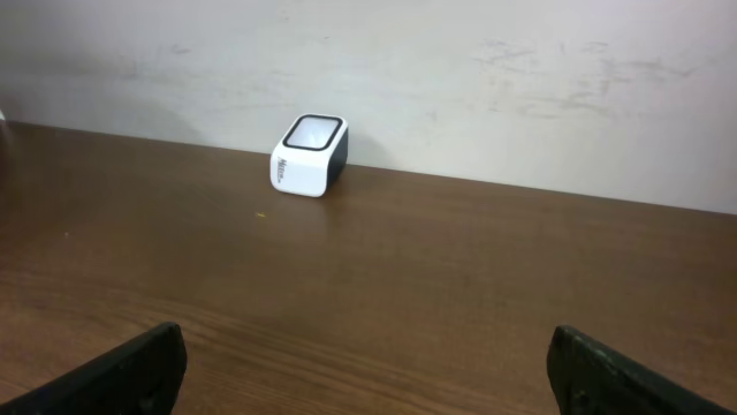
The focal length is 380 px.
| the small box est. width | 11.4 cm |
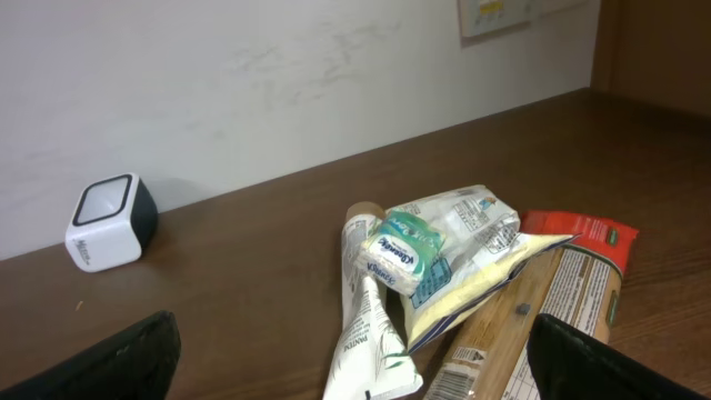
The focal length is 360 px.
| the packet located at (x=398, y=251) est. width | 4.6 cm |
